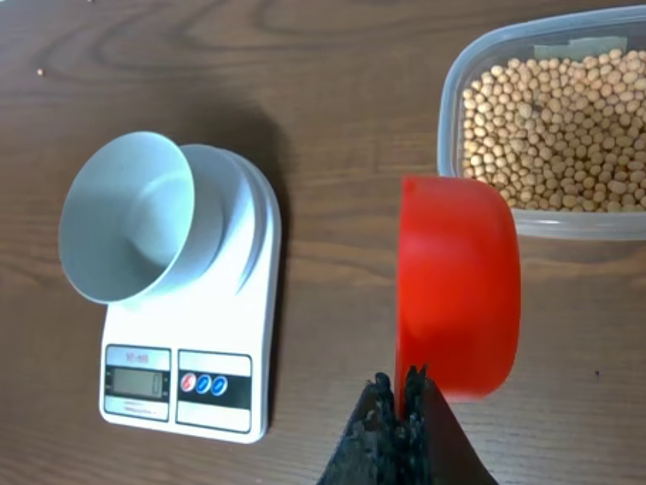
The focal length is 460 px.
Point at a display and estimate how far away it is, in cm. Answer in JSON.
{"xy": [140, 383], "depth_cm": 35.8}
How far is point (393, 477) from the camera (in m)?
0.062
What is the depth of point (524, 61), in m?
0.266
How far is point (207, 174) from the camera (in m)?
0.335
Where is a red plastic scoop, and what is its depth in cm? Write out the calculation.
Pixel: (458, 268)
Opposite edges: (457, 399), (460, 180)
Span in pixels = sqrt((460 - 457)^2 + (399 - 180)^2) = 219 px
True span: about 5.5 cm
Distance from the camera = focal length * true span / span in pixels = 460 * 5.5 / 219 = 11.6 cm
